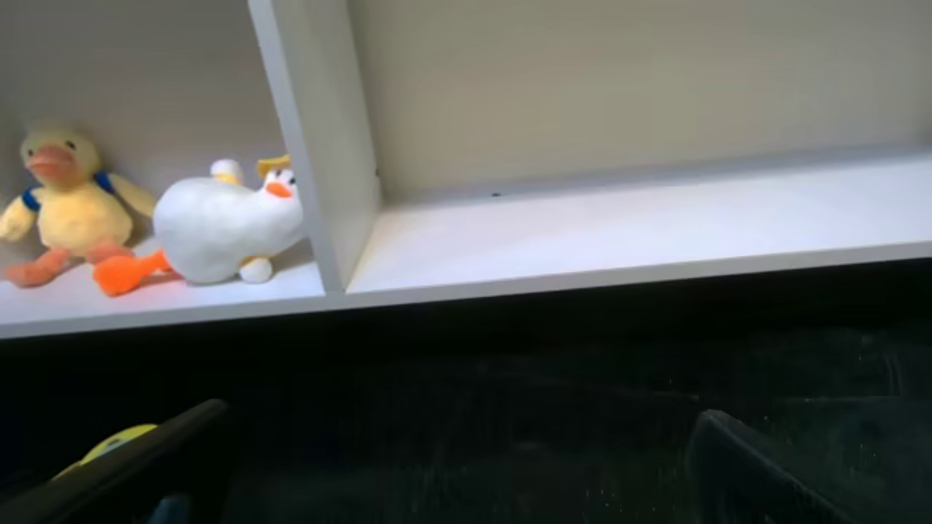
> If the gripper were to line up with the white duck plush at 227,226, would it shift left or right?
To line up with the white duck plush at 227,226, the gripper must shift left.
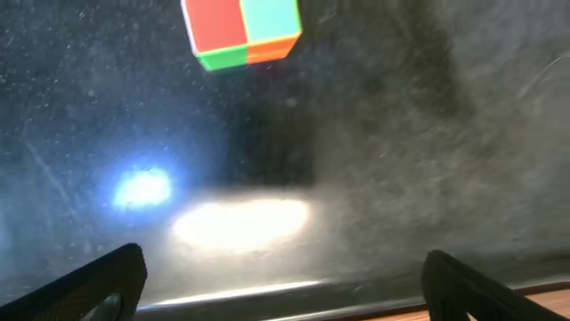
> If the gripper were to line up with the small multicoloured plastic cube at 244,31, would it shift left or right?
To line up with the small multicoloured plastic cube at 244,31, the gripper must shift left.
